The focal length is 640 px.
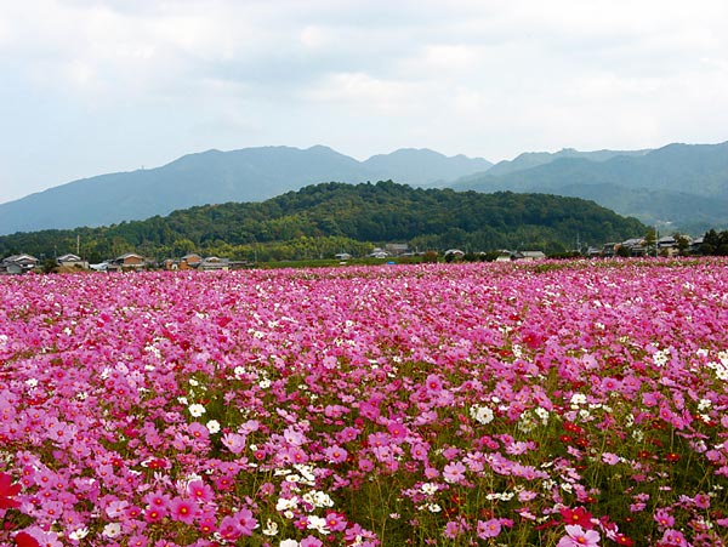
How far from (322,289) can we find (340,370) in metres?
7.51

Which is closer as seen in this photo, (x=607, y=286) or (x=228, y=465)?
(x=228, y=465)

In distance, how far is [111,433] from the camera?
3.77 m

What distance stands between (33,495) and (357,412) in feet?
8.89

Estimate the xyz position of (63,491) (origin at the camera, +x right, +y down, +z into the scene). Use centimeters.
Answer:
(-138, 100, 294)

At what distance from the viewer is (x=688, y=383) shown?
14.4ft

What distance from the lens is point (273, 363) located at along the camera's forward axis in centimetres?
557

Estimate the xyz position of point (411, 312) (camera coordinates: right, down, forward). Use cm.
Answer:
(65, 52, 867)

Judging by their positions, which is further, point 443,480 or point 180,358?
point 180,358

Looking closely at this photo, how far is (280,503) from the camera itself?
2.83 meters

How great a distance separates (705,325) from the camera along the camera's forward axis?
6.05m

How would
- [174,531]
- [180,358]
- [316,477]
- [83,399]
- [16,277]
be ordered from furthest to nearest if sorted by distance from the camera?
1. [16,277]
2. [180,358]
3. [83,399]
4. [316,477]
5. [174,531]

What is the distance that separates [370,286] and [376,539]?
33.5 feet

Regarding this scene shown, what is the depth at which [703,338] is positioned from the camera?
5.92 metres

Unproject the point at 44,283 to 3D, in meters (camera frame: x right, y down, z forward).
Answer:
(-8.05, 0.24, 16.16)

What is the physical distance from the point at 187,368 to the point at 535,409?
2558 mm

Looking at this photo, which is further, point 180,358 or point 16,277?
point 16,277

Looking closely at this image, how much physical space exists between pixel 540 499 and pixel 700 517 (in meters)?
0.76

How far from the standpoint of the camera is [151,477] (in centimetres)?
341

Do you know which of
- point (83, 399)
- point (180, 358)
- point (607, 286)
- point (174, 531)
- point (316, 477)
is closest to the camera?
point (174, 531)

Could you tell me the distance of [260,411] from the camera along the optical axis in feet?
14.5

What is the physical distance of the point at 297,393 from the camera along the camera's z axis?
187 inches

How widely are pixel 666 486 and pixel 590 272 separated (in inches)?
565
